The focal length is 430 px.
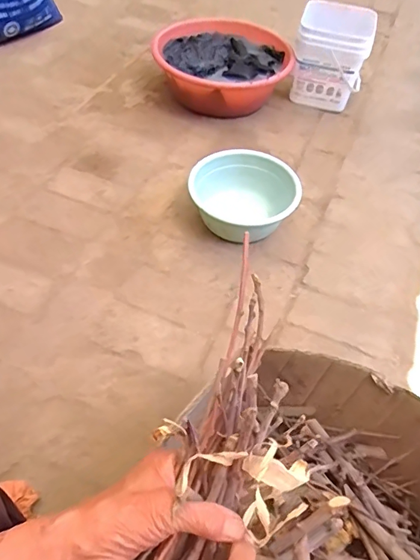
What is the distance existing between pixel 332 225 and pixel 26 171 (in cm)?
84.6

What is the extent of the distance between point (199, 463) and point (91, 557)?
3.60 inches

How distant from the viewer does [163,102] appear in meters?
1.413

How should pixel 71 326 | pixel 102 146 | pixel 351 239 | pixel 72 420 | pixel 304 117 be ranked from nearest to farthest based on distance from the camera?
pixel 72 420
pixel 71 326
pixel 351 239
pixel 102 146
pixel 304 117

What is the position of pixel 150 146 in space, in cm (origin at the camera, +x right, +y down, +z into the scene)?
(-17.2, -38.9, 126.2)

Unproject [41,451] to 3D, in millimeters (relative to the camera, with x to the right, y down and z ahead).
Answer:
(-293, 298, 754)

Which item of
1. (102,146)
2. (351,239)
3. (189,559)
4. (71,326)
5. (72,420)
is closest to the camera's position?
(189,559)

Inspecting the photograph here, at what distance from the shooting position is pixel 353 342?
0.934m

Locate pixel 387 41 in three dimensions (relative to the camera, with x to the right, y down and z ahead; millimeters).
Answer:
(717, -961, 1751)

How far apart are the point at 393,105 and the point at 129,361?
50.57 inches

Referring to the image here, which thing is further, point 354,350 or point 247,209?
point 247,209

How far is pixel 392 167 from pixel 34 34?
56.42 inches

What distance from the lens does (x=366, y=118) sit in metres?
1.452

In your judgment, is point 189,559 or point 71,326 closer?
point 189,559

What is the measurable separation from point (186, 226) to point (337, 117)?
0.708 metres

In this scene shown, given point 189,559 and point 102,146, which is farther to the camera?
point 102,146

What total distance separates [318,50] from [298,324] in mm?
877

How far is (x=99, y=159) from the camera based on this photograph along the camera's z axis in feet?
4.136

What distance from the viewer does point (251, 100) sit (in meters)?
1.326

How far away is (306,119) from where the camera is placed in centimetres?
143.0

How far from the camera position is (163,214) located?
3.710 ft

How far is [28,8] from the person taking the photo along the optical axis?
59.53 inches

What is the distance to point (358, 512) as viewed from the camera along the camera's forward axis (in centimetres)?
61.7
